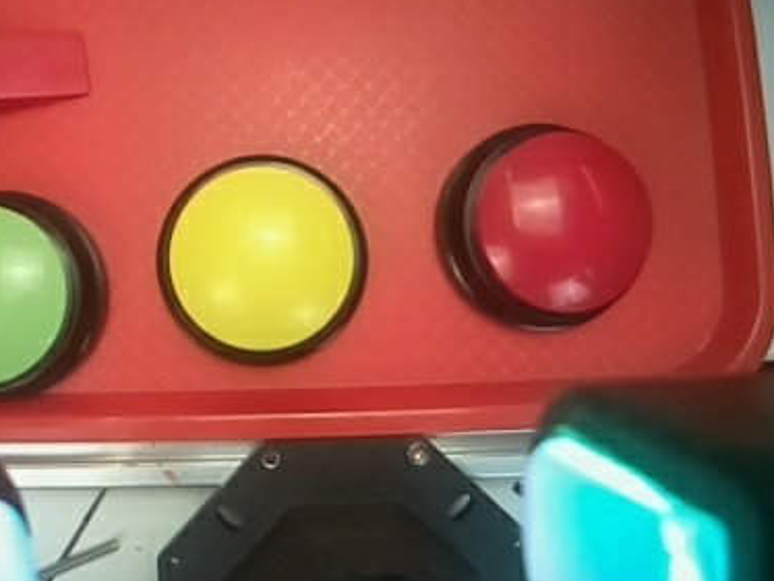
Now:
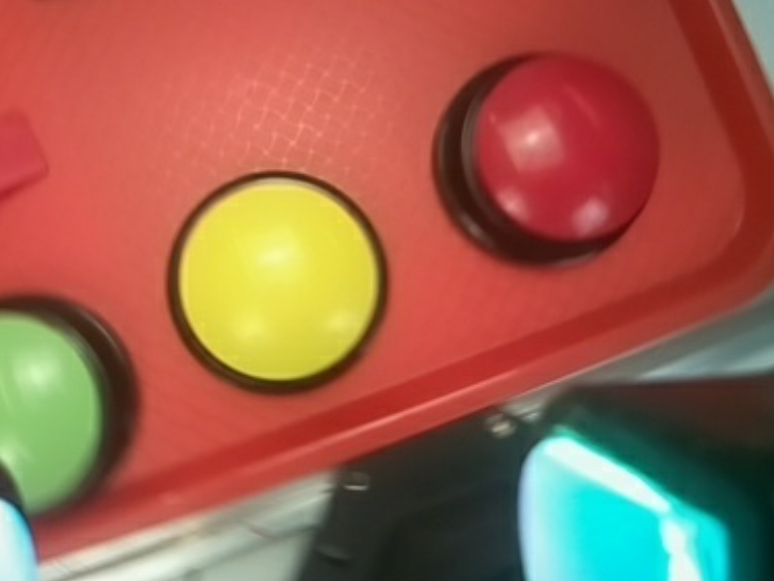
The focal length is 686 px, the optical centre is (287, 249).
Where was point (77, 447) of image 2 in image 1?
[33, 349]
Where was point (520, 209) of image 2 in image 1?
[504, 266]
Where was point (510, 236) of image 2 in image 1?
[487, 288]
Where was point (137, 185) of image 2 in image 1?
[164, 132]
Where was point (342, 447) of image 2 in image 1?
[270, 426]
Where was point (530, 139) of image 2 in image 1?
[535, 204]
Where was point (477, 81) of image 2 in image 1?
[502, 135]
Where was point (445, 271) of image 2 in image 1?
[418, 300]
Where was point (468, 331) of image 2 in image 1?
[421, 361]
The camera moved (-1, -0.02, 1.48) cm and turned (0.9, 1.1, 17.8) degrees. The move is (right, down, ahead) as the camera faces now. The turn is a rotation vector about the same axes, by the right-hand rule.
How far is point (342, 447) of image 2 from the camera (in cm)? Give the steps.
In image 1: (270, 426)
Lens distortion: small
With the camera's turn undone = (270, 426) rotated by (-0.9, -1.1, -17.8) degrees = (314, 436)
Parallax in x = 314 − 342 = -28 px
Pixels from centre = 314 − 287 = 27 px
Depth = (focal length × move right − pixels from centre × move ahead) ÷ parallax = (686 × (-1) − 27 × 1.48) ÷ (-28) = (-686 − 39.96) ÷ (-28) = -725.96 ÷ (-28) = 25.9 cm
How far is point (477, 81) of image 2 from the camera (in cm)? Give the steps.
In image 1: (502, 135)
Lens distortion: small
With the camera's turn undone = (502, 135) rotated by (-0.9, -1.1, -17.8) degrees = (444, 89)
Parallax in x = 444 − 477 = -33 px
Pixels from centre = 444 − 287 = 157 px
Depth = (focal length × move right − pixels from centre × move ahead) ÷ parallax = (686 × (-1) − 157 × 1.48) ÷ (-33) = (-686 − 232.36) ÷ (-33) = -918.36 ÷ (-33) = 27.8 cm
